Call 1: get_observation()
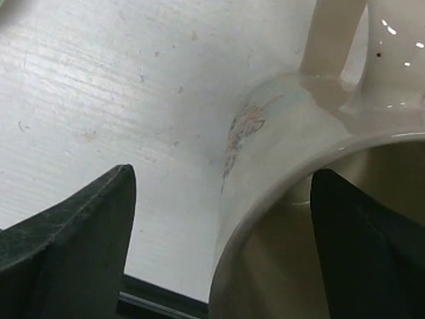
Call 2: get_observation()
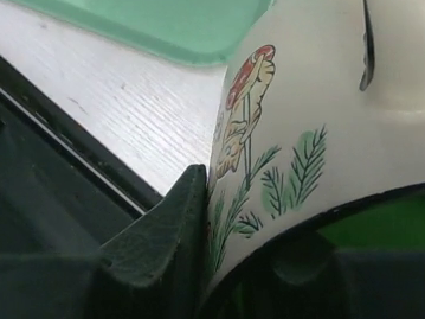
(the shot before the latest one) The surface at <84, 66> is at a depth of 22 centimetres.
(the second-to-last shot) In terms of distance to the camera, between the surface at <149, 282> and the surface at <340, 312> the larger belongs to the surface at <149, 282>.
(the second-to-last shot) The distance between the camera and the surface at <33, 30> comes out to 22 centimetres.
